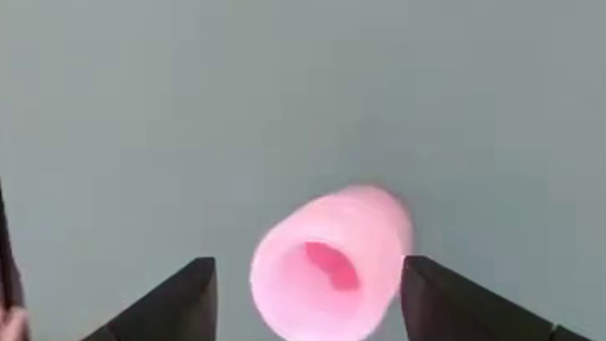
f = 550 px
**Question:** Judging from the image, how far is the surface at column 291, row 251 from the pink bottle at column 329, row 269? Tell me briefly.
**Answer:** Best guess: 11 mm.

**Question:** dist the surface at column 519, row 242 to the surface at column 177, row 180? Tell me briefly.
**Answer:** 121 mm or so.

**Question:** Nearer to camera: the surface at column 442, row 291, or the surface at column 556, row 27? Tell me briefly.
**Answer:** The surface at column 442, row 291.

